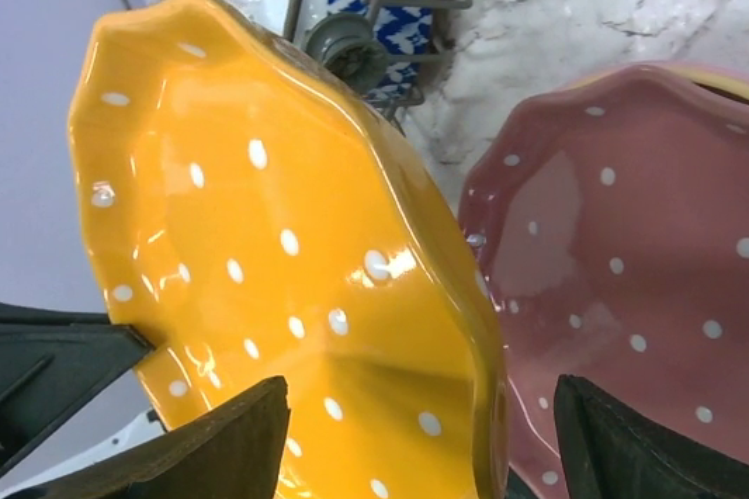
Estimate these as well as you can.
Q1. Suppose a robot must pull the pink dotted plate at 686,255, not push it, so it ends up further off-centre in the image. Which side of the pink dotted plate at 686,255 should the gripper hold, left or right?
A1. Right.

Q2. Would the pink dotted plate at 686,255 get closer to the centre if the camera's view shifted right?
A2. Yes.

